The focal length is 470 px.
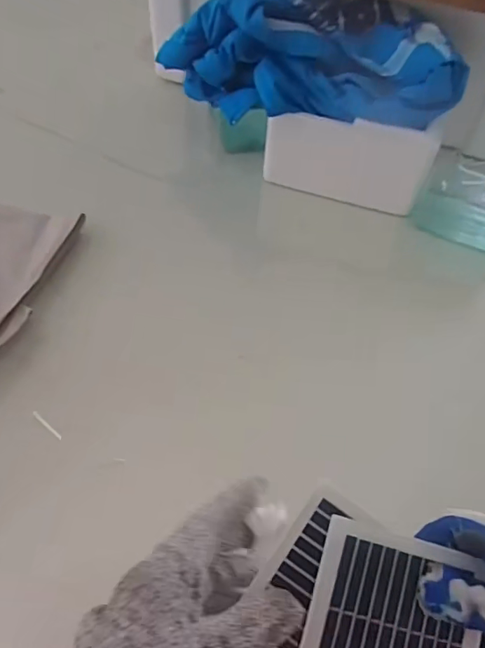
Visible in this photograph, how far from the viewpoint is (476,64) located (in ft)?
2.062

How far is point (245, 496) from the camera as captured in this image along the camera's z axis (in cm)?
26.5

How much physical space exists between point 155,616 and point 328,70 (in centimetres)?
55.8

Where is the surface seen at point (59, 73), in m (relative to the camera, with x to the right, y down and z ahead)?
(-0.548, -0.749, 1.466)

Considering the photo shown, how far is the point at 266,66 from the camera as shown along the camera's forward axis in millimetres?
563

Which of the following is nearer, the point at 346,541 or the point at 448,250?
the point at 346,541

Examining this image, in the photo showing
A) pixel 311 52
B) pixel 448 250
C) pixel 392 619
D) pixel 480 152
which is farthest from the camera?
pixel 480 152

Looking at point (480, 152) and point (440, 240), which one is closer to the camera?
point (440, 240)

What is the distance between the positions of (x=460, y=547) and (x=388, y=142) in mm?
451

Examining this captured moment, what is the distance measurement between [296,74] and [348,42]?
0.068m

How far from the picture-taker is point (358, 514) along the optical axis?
0.266 metres

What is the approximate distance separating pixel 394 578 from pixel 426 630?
1.26 inches

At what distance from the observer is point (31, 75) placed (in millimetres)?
1413

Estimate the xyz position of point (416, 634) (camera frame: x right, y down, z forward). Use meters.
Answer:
(0.095, 0.169, 0.248)

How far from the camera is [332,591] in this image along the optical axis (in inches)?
9.78

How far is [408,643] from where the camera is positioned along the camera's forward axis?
247mm

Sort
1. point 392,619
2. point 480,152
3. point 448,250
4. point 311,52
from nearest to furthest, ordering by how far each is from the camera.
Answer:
point 392,619
point 311,52
point 448,250
point 480,152

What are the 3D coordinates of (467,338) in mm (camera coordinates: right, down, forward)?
(277, 18, 581)

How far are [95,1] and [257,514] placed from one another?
161.6 centimetres

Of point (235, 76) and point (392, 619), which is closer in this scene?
point (392, 619)

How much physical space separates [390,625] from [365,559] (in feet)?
0.121

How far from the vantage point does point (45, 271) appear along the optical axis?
50.5 centimetres

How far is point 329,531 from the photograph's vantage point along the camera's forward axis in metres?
0.255
